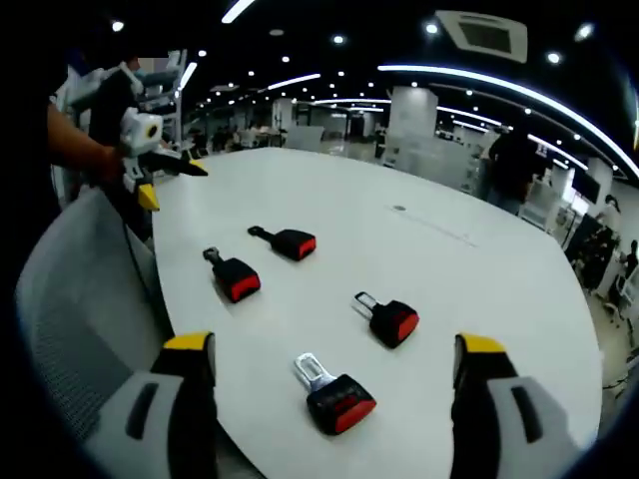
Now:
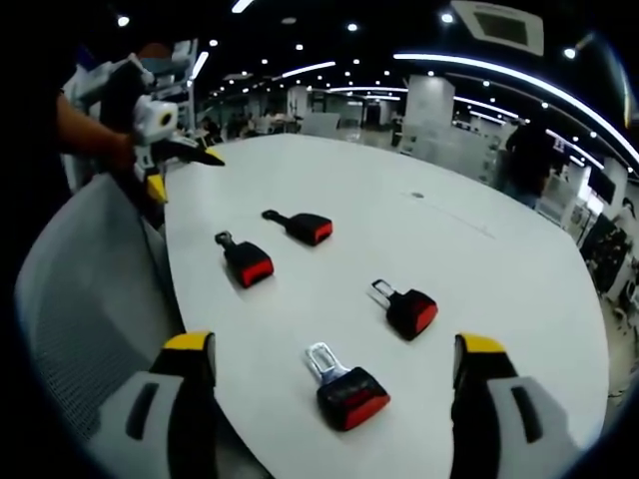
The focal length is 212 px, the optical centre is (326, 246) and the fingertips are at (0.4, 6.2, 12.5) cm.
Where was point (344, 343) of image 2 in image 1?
[330, 353]
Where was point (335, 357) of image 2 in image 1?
[322, 366]
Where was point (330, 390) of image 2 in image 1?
[319, 397]
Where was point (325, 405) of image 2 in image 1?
[315, 411]
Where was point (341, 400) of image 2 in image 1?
[330, 406]
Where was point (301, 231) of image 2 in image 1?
[285, 246]
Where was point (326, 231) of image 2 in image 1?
[310, 246]
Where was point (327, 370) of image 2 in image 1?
[315, 379]
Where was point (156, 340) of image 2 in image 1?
[147, 352]
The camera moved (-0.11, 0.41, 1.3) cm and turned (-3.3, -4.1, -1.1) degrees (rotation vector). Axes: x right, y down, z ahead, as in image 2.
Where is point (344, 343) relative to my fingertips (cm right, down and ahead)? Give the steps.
Match in image 1: (330, 353)
Lens distortion: small
Without the rotation = (330, 353) rotated by (3.3, 4.1, 1.1) degrees = (343, 339)
Parallax in y = 339 - 343 = -4 px, too small to triangulate
Depth ≈ 20.4 cm
Right of the camera ≈ 1.9 cm
Down from the camera ≈ 10.2 cm
Offset = (right, down, depth) - fingertips = (1.9, 10.2, 20.4) - (0.4, 6.2, 12.5) = (1.5, 4.0, 7.9) cm
Between the fingers? no
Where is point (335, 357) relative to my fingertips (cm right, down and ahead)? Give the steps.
Match in image 1: (322, 366)
Lens distortion: too large to triangulate
Depth ≈ 19.0 cm
Right of the camera ≈ 0.9 cm
Down from the camera ≈ 11.1 cm
Offset = (right, down, depth) - fingertips = (0.9, 11.1, 19.0) - (0.4, 6.2, 12.5) = (0.5, 4.9, 6.5) cm
Between the fingers? no
